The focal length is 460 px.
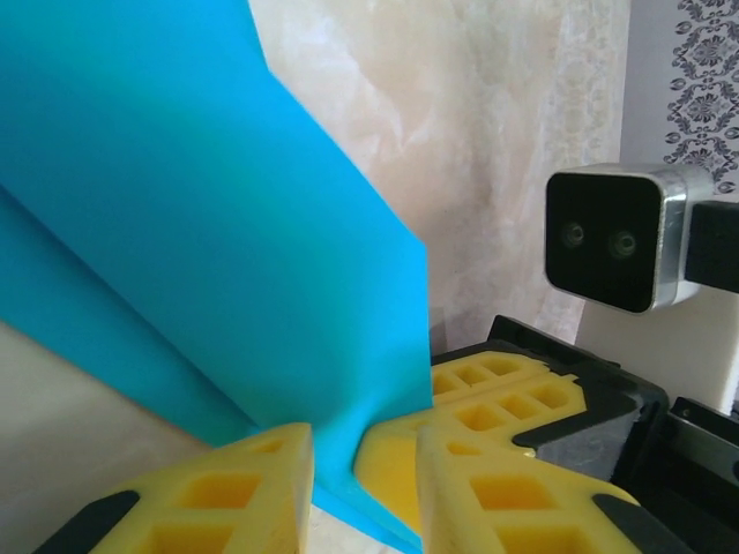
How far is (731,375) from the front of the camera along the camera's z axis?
126 mm

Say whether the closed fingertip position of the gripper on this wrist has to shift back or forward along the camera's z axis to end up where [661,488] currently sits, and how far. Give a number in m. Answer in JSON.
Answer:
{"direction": "forward", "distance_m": 0.027}

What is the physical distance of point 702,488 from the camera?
0.374 feet

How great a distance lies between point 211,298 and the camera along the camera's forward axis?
82mm

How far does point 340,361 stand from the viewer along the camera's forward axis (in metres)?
0.095

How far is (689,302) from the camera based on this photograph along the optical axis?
0.131m

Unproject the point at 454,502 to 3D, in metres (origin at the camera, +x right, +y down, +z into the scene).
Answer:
(0.013, 0.031, 0.063)

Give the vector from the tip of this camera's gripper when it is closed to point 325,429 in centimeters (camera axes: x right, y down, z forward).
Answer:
(-0.9, -0.2, 0.5)

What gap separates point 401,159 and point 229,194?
76mm

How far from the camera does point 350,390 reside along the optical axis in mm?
98

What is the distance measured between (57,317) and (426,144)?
0.395 feet

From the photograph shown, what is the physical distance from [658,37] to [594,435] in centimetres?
57.8

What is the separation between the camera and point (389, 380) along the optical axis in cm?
10.2

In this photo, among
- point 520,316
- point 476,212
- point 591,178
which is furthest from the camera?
point 520,316

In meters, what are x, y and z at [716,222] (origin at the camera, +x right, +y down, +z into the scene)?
(0.086, -0.014, 0.109)

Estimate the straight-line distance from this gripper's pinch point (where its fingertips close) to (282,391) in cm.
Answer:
2.1

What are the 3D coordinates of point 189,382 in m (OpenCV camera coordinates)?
(-0.033, 0.020, 0.087)

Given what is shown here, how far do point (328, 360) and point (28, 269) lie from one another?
0.054 metres

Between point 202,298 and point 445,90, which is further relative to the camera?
point 445,90

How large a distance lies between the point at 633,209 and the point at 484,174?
0.083 metres

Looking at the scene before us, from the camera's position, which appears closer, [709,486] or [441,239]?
[709,486]

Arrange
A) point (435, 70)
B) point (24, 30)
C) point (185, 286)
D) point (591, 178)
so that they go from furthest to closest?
point (435, 70) > point (591, 178) > point (185, 286) > point (24, 30)

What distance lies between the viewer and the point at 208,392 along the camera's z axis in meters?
0.090

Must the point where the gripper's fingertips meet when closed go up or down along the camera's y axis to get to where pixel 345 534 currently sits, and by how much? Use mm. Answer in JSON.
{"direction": "down", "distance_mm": 42}

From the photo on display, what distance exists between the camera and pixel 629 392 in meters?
0.113

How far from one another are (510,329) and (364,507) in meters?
0.082

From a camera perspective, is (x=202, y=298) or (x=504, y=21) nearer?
(x=202, y=298)
